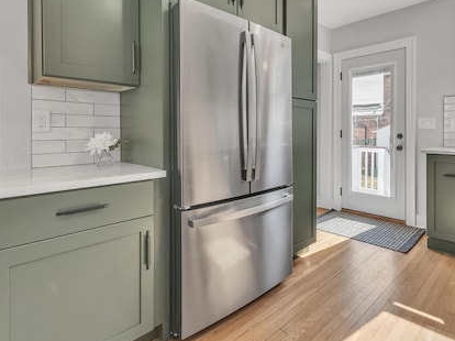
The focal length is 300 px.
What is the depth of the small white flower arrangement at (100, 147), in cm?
173.0
